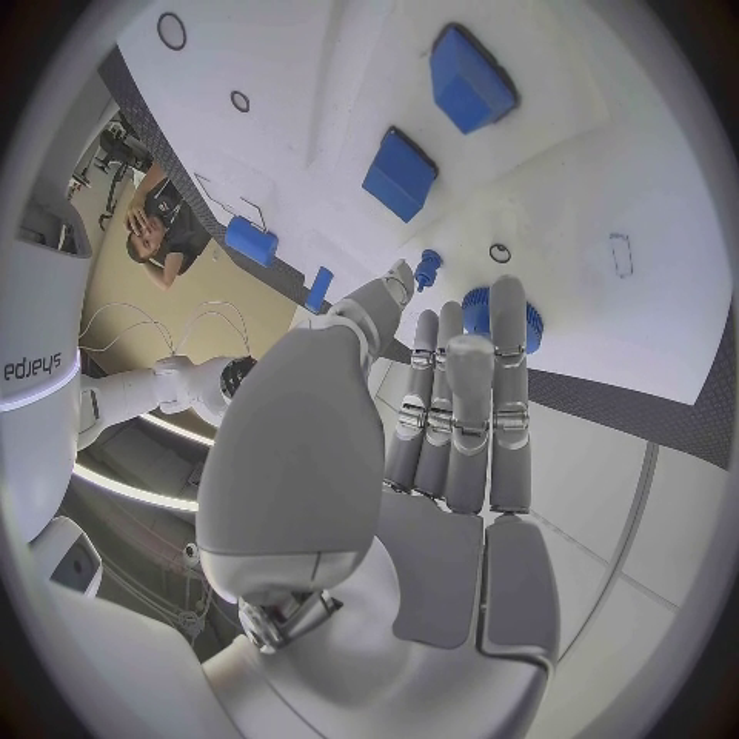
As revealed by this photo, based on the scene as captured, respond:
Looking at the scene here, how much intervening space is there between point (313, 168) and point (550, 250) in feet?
0.413

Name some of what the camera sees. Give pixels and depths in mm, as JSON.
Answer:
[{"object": "blue toothed disc", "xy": [479, 313], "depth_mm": 121}]

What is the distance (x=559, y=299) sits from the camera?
0.084 m

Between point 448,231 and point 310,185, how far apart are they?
90 mm

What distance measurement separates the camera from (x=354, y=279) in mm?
190

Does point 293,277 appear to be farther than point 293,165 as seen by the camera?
Yes

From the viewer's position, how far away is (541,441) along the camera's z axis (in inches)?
26.80

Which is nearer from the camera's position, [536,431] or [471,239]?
[471,239]

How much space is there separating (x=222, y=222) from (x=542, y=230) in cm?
37.1

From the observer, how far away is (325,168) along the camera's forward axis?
3.70 inches

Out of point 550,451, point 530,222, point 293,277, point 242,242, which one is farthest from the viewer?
point 550,451

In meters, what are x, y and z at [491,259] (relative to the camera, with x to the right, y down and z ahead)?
(0.061, -0.046, 0.093)

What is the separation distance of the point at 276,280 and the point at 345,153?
492mm

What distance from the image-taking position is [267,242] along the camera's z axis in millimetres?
202

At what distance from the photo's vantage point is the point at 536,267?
78mm

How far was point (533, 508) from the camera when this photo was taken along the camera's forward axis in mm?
618

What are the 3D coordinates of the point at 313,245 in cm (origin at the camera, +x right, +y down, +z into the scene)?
(-5.4, -9.0, 17.1)

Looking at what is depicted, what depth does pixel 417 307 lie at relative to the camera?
194 mm
